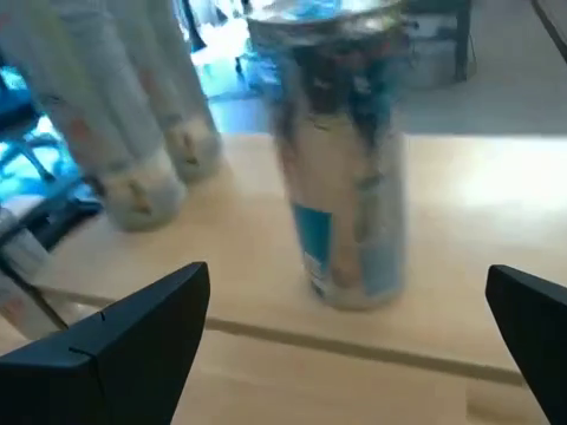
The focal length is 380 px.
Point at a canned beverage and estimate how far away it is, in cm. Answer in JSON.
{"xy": [328, 51], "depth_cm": 11.2}
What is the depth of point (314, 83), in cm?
11.8
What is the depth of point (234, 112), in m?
2.915
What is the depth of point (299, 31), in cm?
11.0
